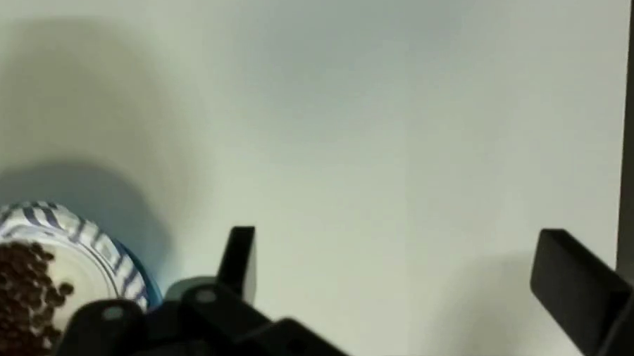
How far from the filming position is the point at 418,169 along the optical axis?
1.455 ft

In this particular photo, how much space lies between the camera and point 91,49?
386 mm

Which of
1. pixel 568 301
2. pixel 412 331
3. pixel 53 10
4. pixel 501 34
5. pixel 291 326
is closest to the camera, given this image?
pixel 291 326

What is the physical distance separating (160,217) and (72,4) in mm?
173

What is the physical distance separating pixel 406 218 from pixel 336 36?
163mm

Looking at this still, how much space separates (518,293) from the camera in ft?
1.561

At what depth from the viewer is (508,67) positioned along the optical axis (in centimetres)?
44.1

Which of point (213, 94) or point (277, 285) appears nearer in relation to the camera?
point (213, 94)

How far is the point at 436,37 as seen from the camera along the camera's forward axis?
42.8 cm

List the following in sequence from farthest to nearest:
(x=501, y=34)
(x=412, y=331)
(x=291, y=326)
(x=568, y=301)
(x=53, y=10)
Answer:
(x=412, y=331) → (x=501, y=34) → (x=53, y=10) → (x=568, y=301) → (x=291, y=326)

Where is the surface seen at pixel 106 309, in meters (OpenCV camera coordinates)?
(-0.043, 0.027, 0.104)

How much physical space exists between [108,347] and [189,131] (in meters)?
0.327

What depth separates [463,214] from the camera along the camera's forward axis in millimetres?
456

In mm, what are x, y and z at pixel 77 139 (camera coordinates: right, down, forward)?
(-186, -30, 395)

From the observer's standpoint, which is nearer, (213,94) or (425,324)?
(213,94)

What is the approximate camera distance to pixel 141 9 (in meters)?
0.387

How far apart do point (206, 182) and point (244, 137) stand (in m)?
0.048

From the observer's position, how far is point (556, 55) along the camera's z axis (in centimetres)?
44.6

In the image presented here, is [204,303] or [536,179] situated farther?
[536,179]

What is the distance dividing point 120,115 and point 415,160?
24.2 cm

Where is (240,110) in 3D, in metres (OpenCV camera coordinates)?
(-0.061, -0.054, 0.411)

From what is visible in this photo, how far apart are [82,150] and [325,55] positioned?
8.08 inches

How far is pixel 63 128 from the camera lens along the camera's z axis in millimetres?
392
